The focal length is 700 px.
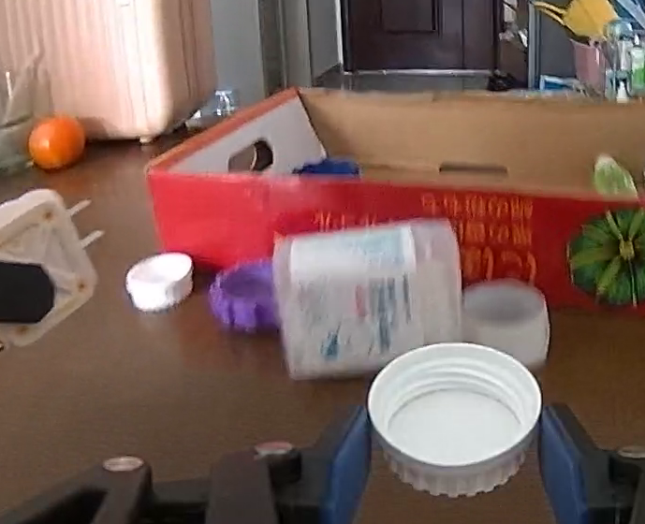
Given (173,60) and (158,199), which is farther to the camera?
(173,60)

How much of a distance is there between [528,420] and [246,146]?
1.402ft

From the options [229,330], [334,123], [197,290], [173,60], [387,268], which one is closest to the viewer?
[387,268]

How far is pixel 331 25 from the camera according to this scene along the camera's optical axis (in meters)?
4.774

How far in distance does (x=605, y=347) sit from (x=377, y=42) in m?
4.887

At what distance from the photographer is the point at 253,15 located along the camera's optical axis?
3.615m

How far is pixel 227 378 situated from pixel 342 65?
4949mm

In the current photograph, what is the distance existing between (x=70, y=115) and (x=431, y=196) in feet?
1.837

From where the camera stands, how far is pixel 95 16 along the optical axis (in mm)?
711

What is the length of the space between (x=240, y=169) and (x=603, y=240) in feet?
0.919

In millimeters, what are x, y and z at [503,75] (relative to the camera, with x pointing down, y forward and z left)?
(-1222, 4314, -1149)

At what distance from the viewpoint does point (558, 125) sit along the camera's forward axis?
0.533 metres

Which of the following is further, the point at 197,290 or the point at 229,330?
the point at 197,290

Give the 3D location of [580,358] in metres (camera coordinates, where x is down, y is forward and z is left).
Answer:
(0.048, 0.321, -0.125)

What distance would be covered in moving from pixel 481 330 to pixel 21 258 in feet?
0.660

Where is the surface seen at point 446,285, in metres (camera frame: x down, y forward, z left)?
(0.011, 0.304, -0.054)

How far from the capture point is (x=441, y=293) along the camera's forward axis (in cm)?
30.6

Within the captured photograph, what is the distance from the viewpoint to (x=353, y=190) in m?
0.375

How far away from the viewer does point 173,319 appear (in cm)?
40.2

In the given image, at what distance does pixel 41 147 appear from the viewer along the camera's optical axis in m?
0.702

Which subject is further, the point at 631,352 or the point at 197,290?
the point at 197,290

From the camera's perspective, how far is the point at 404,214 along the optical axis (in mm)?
371

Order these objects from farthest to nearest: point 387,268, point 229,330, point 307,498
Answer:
point 229,330, point 387,268, point 307,498
